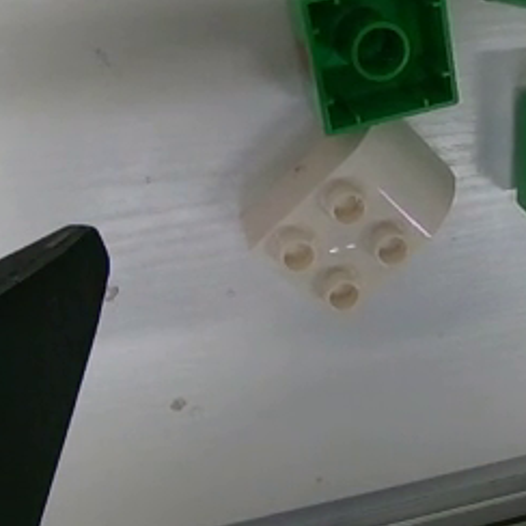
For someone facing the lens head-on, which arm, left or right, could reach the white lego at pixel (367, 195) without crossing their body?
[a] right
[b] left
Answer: b
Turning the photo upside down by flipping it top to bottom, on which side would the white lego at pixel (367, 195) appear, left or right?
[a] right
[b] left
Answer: a
